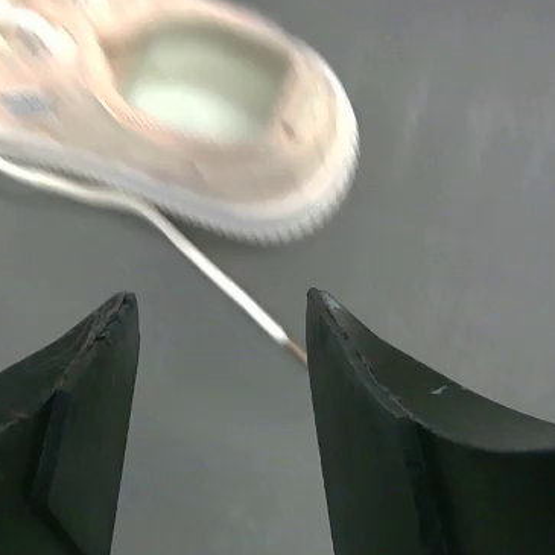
gripper to the shoe at (111,75): go left or go right? Left.
Still short of the shoe at (111,75) after the jaws advance 6.1 centimetres straight ahead? (yes/no) Yes.
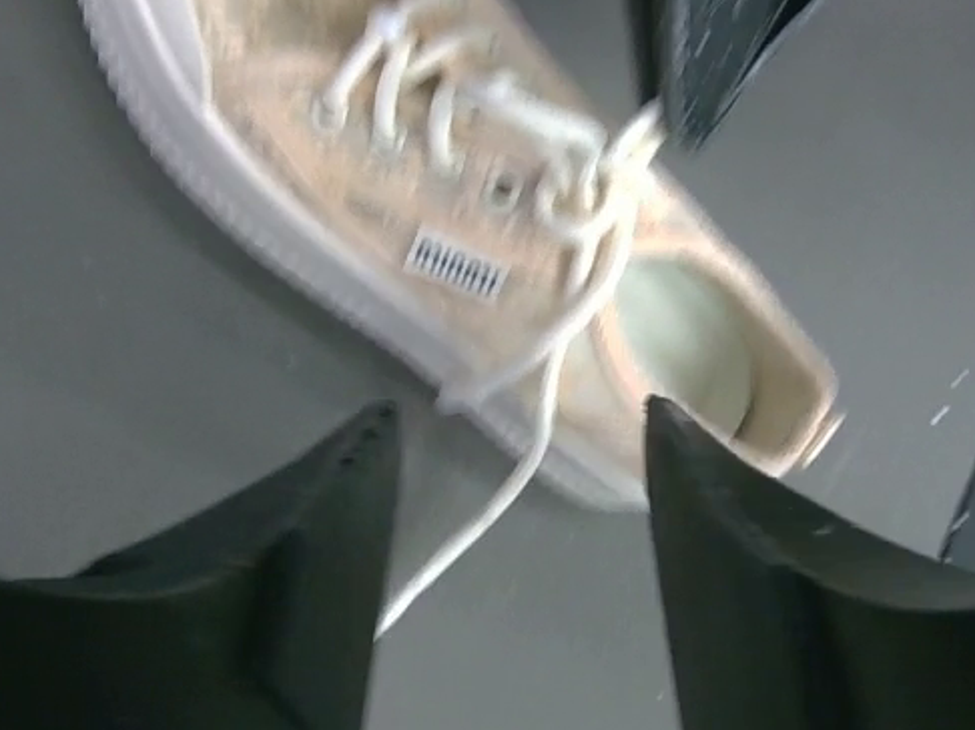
gripper to the shoe at (332,77): go left or go right? Left.
Still short of the shoe at (332,77) after the jaws advance 4.5 centimetres straight ahead? (yes/no) Yes.
